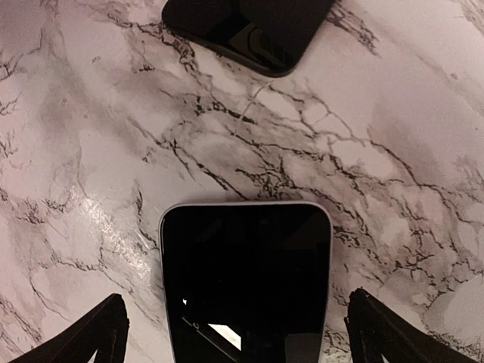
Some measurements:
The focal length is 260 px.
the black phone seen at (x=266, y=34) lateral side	right
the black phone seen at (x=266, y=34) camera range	103 mm
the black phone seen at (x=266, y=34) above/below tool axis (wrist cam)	100 mm up
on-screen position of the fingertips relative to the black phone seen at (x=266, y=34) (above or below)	below
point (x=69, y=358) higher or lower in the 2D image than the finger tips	lower
